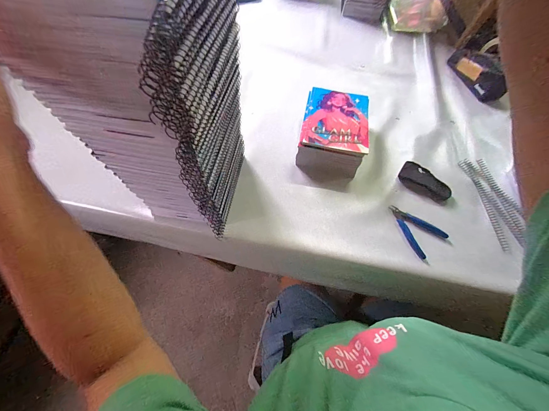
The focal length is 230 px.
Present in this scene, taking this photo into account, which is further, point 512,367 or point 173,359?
point 173,359

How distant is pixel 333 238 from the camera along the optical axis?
488 millimetres

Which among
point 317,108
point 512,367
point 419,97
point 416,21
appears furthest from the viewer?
point 416,21

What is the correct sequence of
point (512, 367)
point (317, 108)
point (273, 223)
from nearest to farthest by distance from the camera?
point (512, 367) → point (273, 223) → point (317, 108)

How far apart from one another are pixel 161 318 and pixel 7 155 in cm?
60.9

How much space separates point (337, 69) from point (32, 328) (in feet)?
2.858

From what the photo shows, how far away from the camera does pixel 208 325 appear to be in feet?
2.080

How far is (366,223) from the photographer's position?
1.649 ft

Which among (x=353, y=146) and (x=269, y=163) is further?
(x=269, y=163)

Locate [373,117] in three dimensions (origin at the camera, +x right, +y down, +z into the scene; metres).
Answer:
(0.289, -0.258, 0.676)

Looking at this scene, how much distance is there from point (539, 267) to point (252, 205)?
435mm

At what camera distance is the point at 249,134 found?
618 millimetres

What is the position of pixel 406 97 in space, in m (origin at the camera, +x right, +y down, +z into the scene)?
(0.374, -0.305, 0.657)

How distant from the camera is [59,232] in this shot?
17.8cm

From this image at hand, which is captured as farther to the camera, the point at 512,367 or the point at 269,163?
the point at 269,163

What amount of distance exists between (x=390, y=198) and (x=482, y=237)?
8.04 inches

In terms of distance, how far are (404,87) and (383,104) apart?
8.2cm

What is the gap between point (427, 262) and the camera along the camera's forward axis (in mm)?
463

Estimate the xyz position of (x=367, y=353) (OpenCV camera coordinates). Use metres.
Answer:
(0.106, 0.169, 0.265)

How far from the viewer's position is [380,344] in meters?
0.263

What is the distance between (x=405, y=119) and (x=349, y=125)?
0.223 metres

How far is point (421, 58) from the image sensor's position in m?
0.767

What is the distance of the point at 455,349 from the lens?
0.202 m
